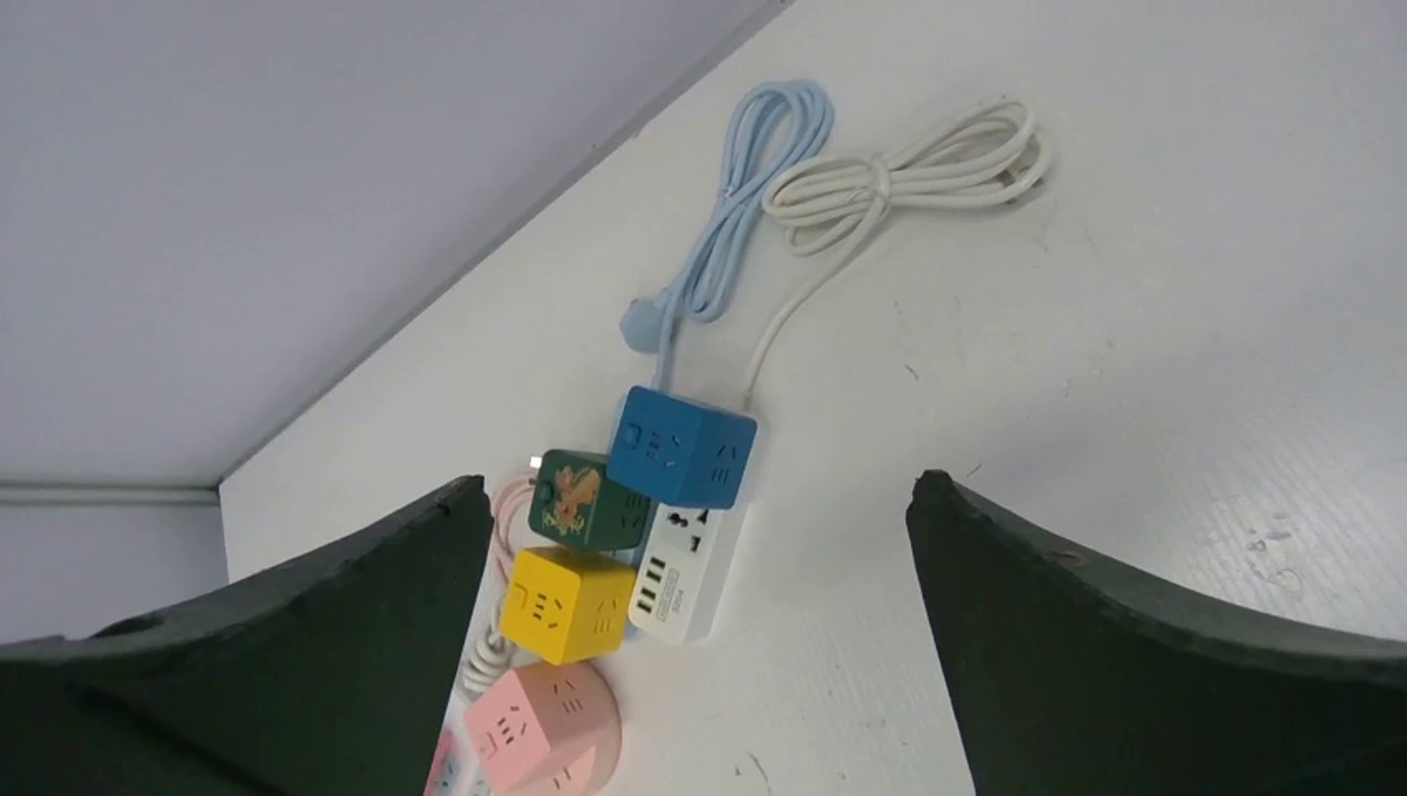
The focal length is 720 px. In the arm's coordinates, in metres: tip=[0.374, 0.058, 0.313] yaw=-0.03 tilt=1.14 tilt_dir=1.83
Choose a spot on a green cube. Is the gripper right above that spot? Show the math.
Green cube: pixel (588, 513)
Going straight down, the gripper lands at: (990, 514)
Offset right in the picture: about -0.220 m
Offset up in the picture: about 0.003 m
Picture right, in the arm's axes = (cos(yaw), sin(yaw)) = (cos(-0.03), sin(-0.03)) = (1.000, -0.030)
Picture up, in the arm's axes = (-sin(yaw), cos(yaw)) = (0.030, 1.000)
Move = offset right * picture right + offset up * picture up = -0.220 * (1.000, -0.030) + 0.003 * (0.030, 1.000) = (-0.220, 0.010) m
Target = tip + move = (0.374, 0.058) + (-0.220, 0.010) = (0.154, 0.068) m
Length of the move = sqrt((-0.220)^2 + 0.010^2) = 0.220 m
Lined up (within 0.02 m)? 0.220 >= 0.02, so no
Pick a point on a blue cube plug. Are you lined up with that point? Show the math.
Blue cube plug: pixel (681, 446)
Going straight down, the gripper lands at: (990, 514)
Offset right in the picture: about -0.147 m
Offset up in the picture: about 0.040 m
Picture right, in the arm's axes = (cos(yaw), sin(yaw)) = (cos(-0.03), sin(-0.03)) = (1.000, -0.030)
Picture up, in the arm's axes = (-sin(yaw), cos(yaw)) = (0.030, 1.000)
Move = offset right * picture right + offset up * picture up = -0.147 * (1.000, -0.030) + 0.040 * (0.030, 1.000) = (-0.146, 0.044) m
Target = tip + move = (0.374, 0.058) + (-0.146, 0.044) = (0.228, 0.102) m
Length of the move = sqrt((-0.146)^2 + 0.044^2) = 0.152 m
Lined up (within 0.02 m)? 0.152 >= 0.02, so no
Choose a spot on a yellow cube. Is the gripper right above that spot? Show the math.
Yellow cube: pixel (569, 584)
Going straight down, the gripper lands at: (990, 514)
Offset right in the picture: about -0.236 m
Offset up in the picture: about -0.040 m
Picture right, in the arm's axes = (cos(yaw), sin(yaw)) = (cos(-0.03), sin(-0.03)) = (1.000, -0.030)
Picture up, in the arm's axes = (-sin(yaw), cos(yaw)) = (0.030, 1.000)
Move = offset right * picture right + offset up * picture up = -0.236 * (1.000, -0.030) + (-0.040) * (0.030, 1.000) = (-0.237, -0.033) m
Target = tip + move = (0.374, 0.058) + (-0.237, -0.033) = (0.137, 0.025) m
Length of the move = sqrt((-0.237)^2 + (-0.033)^2) = 0.239 m
Lined up (within 0.02 m)? 0.239 >= 0.02, so no
